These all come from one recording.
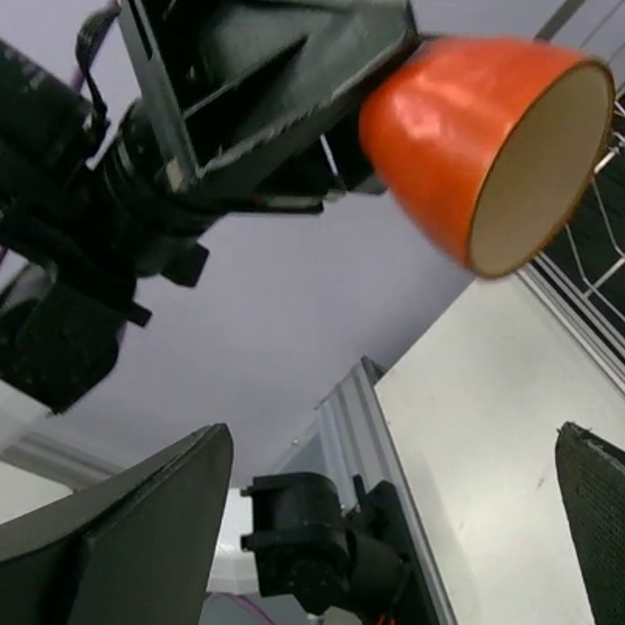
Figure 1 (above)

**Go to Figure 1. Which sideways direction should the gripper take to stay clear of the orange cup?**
left

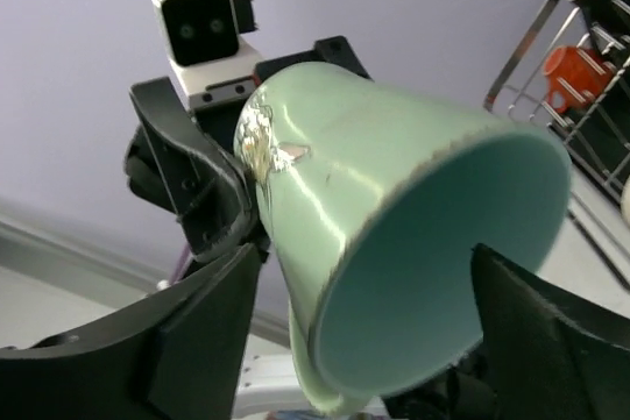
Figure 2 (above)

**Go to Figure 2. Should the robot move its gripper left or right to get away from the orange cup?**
left

